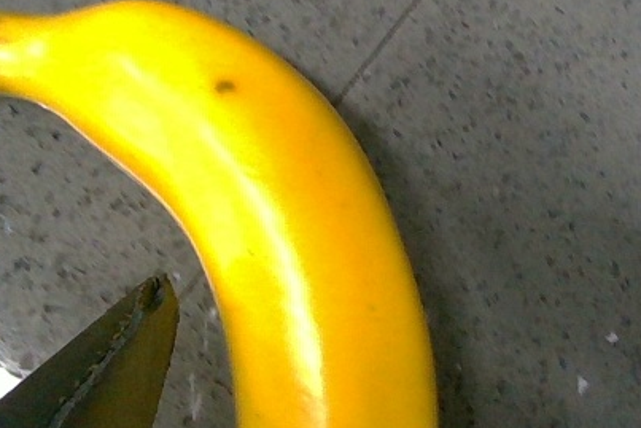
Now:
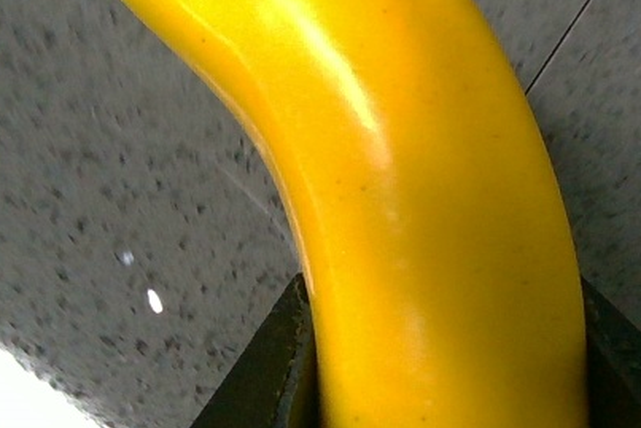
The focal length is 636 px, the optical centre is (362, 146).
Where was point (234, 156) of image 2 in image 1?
hidden
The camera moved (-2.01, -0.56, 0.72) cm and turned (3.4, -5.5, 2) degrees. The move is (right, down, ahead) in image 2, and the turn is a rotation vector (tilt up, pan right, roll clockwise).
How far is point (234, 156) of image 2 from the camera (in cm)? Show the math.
Match in image 1: hidden, so can't triangulate
Depth ≈ 15.3 cm
